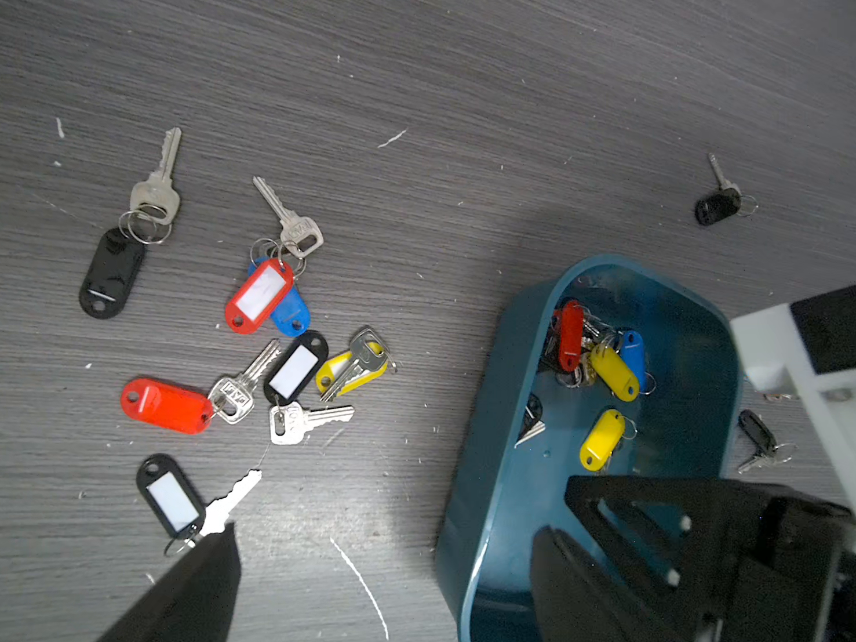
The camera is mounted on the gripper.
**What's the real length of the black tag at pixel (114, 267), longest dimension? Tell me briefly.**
Around 4.5 centimetres, longest side.

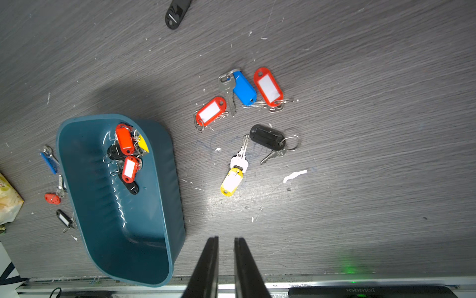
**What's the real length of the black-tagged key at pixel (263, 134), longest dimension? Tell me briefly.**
Around 4.9 centimetres, longest side.

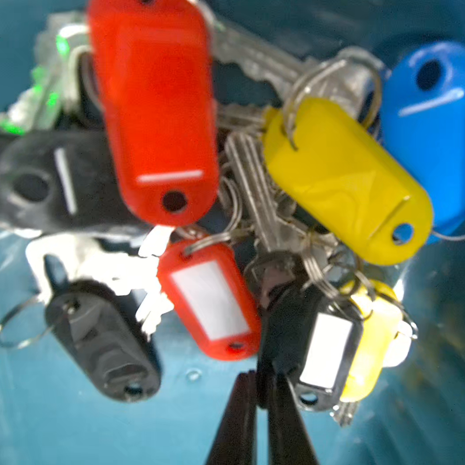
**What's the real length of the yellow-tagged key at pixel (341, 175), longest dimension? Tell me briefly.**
Around 5.1 centimetres, longest side.

